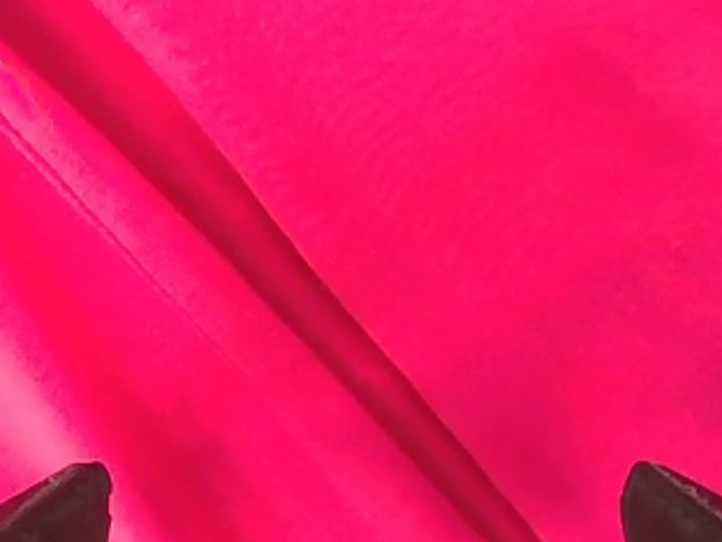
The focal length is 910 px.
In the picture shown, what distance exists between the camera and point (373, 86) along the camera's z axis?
15.6 centimetres

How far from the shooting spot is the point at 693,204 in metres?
0.156

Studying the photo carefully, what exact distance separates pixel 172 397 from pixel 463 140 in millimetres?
69

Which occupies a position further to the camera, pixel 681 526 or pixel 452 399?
pixel 452 399

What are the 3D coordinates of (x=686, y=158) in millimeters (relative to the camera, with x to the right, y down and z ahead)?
(55, -19, 155)

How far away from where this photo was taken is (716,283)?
0.157 m

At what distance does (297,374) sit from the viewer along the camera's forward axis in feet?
0.533

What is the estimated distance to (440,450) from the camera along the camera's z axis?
0.542 feet

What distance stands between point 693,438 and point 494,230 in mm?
53

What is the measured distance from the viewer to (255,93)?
15.7 centimetres

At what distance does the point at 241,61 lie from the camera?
0.157 metres

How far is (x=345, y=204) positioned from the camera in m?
0.159

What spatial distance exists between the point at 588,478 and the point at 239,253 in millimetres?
76

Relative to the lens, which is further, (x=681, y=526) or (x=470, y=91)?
(x=470, y=91)

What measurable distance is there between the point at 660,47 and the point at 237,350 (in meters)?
0.089

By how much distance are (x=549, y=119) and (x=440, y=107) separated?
1.8 centimetres

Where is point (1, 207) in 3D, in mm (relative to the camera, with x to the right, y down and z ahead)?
(-63, -11, 161)

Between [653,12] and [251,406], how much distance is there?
0.318 feet

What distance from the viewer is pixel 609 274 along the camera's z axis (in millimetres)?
158

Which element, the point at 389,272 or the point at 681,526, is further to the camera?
the point at 389,272

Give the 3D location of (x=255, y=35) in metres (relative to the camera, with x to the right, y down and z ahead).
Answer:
(-0.017, -0.039, 0.156)
